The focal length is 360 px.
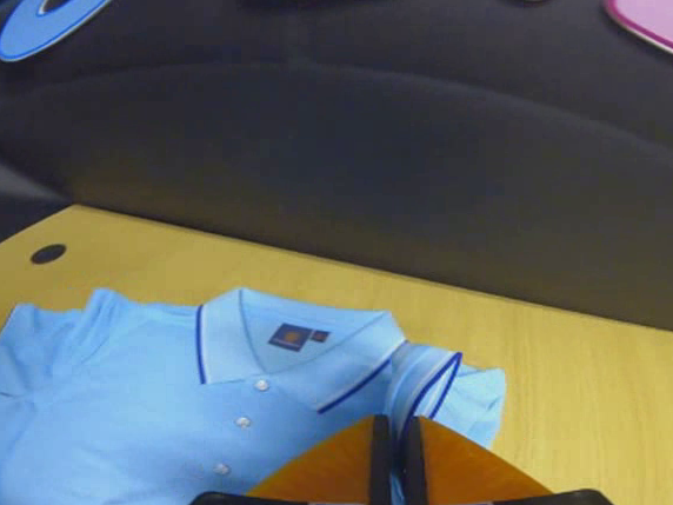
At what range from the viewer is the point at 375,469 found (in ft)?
0.29

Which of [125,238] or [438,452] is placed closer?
[438,452]

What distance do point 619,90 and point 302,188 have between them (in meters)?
0.28

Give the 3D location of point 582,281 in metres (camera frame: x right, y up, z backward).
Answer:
(0.250, -0.028, -0.300)

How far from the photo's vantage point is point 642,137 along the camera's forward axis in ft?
0.54

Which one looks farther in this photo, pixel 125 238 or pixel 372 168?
pixel 125 238

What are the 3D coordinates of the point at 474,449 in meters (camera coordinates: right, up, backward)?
(0.045, -0.076, -0.097)

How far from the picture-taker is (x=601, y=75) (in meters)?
0.15

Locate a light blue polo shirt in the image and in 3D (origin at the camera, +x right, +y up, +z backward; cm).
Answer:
(157, 414), at (-14.2, -12.9, -21.2)

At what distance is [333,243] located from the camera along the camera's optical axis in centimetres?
38.0

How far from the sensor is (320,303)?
34.1cm

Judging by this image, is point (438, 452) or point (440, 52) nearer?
point (438, 452)

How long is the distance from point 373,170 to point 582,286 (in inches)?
9.98

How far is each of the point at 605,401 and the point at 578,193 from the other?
21.8 centimetres

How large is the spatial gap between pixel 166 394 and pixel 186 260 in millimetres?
199

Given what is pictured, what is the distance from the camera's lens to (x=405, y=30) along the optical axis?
0.18m

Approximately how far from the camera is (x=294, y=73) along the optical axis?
22.8cm

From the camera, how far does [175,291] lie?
343mm
